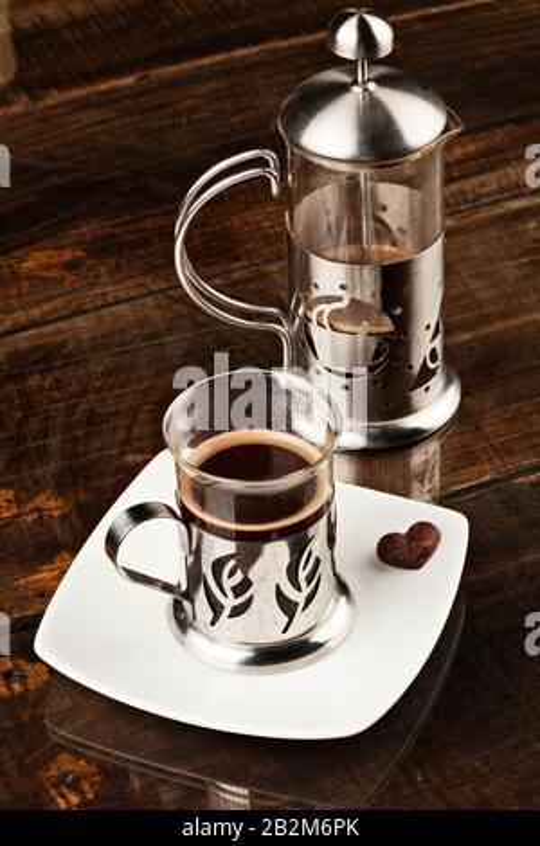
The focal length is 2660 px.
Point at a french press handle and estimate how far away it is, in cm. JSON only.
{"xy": [195, 279], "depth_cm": 109.6}
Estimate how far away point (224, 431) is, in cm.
101.8
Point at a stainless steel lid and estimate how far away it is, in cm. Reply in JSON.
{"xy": [362, 99], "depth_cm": 104.8}
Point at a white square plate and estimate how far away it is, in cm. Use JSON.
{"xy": [258, 704], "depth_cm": 97.0}
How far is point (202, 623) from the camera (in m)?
0.991
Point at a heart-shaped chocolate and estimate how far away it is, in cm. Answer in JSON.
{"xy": [409, 546], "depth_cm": 102.1}
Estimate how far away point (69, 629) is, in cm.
100.0
